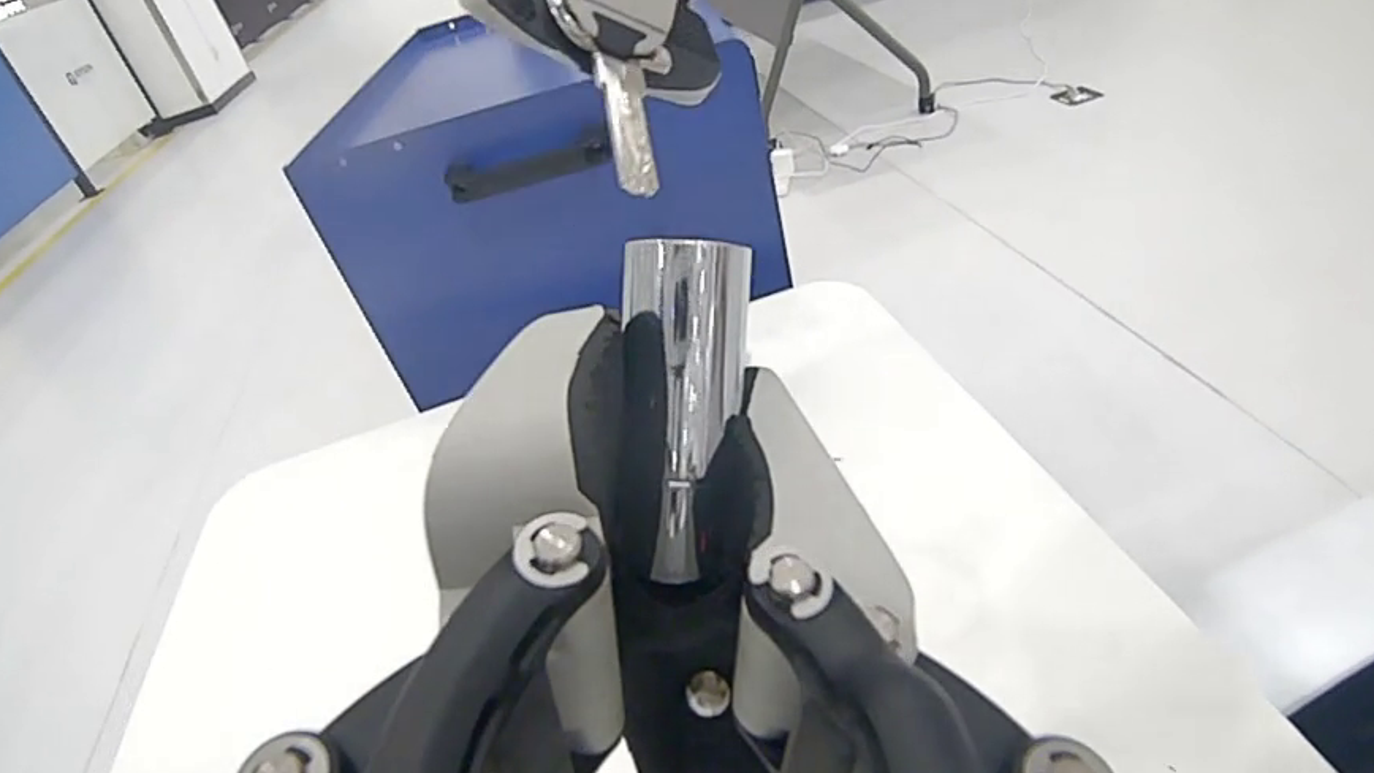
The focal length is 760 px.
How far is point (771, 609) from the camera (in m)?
0.087
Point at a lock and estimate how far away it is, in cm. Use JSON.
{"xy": [686, 392], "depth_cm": 12.2}
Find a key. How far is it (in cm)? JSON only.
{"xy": [632, 135], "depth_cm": 15.0}
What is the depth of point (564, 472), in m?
0.101
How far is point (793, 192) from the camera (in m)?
2.326
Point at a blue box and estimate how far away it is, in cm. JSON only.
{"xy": [537, 168], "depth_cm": 63.0}
